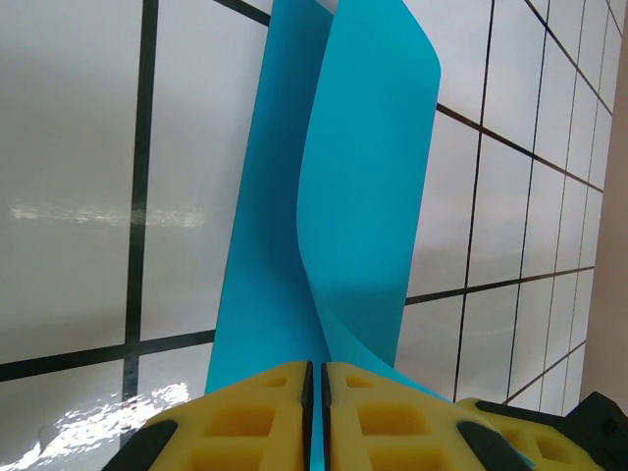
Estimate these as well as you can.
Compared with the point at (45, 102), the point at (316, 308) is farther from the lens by 6.4 centimeters.
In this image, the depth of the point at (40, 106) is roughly 8.4 centimeters.
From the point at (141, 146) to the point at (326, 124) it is 6.8 centimeters.
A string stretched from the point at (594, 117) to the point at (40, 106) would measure 52.9 centimeters.
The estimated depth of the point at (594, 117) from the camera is 43.6 centimeters.
